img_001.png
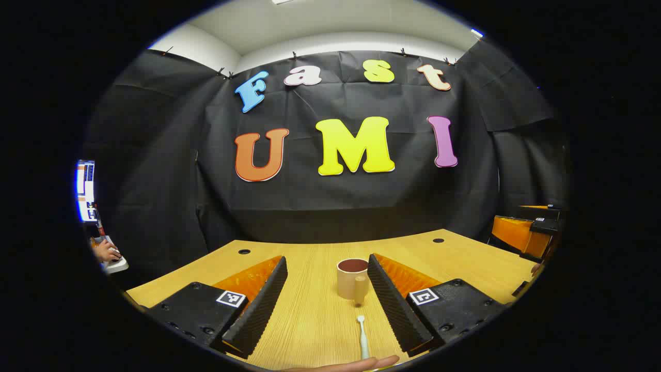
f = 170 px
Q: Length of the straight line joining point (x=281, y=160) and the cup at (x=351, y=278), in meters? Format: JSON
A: {"estimate_m": 0.619}
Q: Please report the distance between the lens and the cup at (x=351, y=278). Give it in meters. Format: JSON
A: {"estimate_m": 0.289}
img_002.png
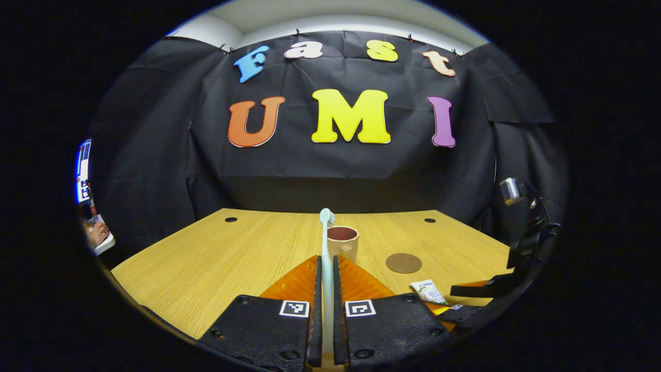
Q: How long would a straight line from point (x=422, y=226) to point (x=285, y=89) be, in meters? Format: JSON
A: {"estimate_m": 0.905}
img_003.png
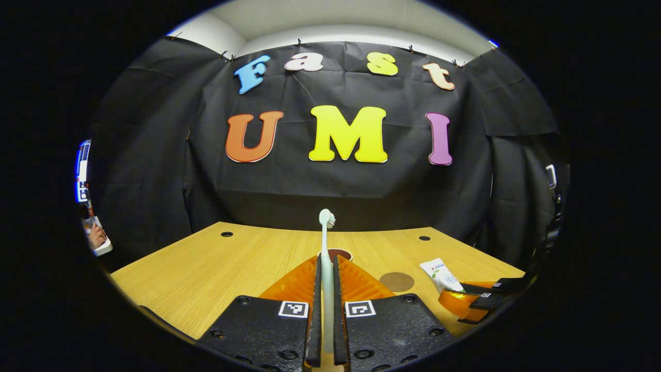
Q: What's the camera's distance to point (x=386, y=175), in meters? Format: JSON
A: {"estimate_m": 0.673}
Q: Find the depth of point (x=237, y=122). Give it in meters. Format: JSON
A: {"estimate_m": 0.681}
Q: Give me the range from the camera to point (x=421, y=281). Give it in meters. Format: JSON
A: {"estimate_m": 0.305}
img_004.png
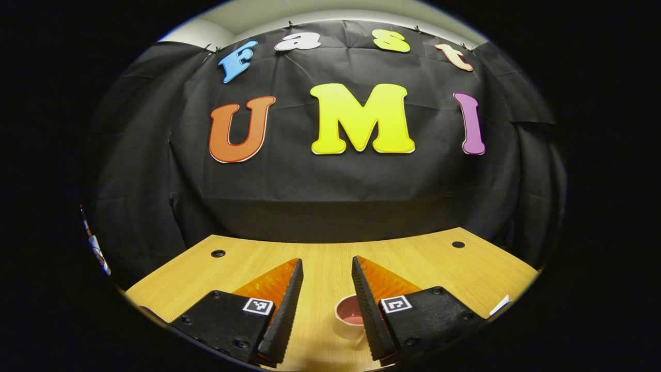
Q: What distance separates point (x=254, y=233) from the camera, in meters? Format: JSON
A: {"estimate_m": 0.548}
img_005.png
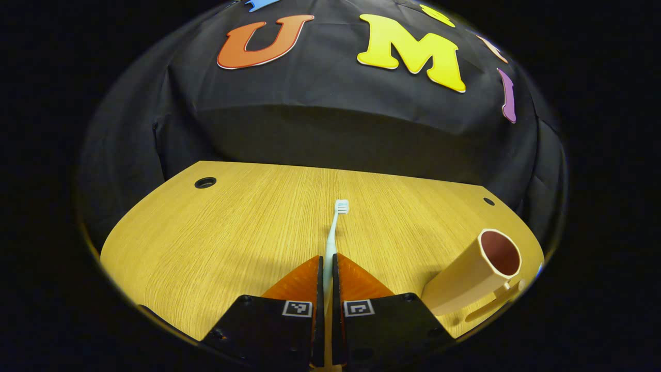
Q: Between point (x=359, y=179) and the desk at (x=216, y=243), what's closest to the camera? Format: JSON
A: {"estimate": "desk at (x=216, y=243)"}
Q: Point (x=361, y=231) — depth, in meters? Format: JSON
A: {"estimate_m": 0.230}
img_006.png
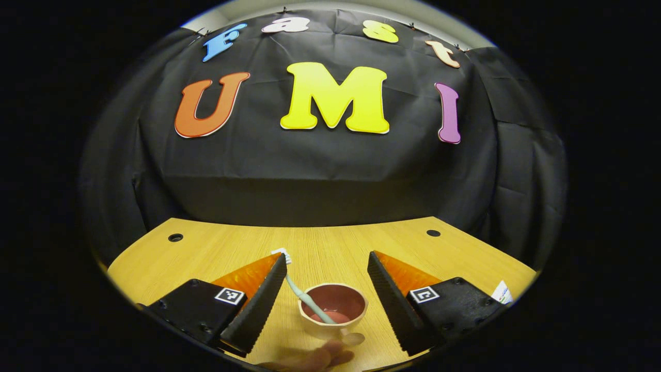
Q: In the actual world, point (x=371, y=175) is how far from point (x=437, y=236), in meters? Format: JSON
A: {"estimate_m": 0.326}
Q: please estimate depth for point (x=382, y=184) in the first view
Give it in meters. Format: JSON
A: {"estimate_m": 0.686}
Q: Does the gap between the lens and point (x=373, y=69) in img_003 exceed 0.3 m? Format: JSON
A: {"estimate": true}
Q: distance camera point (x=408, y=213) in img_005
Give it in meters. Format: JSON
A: {"estimate_m": 0.282}
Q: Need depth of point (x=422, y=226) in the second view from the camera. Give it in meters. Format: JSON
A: {"estimate_m": 0.528}
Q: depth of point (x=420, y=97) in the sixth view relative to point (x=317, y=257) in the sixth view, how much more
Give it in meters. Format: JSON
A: {"estimate_m": 0.078}
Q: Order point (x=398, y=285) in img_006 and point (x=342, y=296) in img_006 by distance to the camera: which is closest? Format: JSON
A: {"estimate": "point (x=398, y=285) in img_006"}
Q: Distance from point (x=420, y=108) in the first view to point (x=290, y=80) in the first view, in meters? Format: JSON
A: {"estimate_m": 0.732}
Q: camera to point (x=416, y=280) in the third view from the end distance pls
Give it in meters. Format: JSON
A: {"estimate_m": 0.299}
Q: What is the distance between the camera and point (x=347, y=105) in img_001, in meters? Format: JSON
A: {"estimate_m": 0.708}
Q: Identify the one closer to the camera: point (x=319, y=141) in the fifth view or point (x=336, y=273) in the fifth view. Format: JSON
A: {"estimate": "point (x=336, y=273) in the fifth view"}
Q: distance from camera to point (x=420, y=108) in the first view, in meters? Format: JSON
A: {"estimate_m": 0.688}
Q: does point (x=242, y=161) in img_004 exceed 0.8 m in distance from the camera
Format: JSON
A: {"estimate": false}
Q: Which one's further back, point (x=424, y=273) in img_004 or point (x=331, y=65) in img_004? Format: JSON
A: {"estimate": "point (x=331, y=65) in img_004"}
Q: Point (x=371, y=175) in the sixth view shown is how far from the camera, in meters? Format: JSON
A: {"estimate_m": 0.500}
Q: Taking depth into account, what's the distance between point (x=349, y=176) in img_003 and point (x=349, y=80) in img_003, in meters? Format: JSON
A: {"estimate_m": 0.569}
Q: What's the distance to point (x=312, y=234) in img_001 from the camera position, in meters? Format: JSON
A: {"estimate_m": 0.700}
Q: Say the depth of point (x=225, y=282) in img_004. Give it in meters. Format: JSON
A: {"estimate_m": 0.289}
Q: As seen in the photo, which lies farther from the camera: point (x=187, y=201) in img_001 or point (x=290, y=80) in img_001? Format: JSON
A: {"estimate": "point (x=290, y=80) in img_001"}
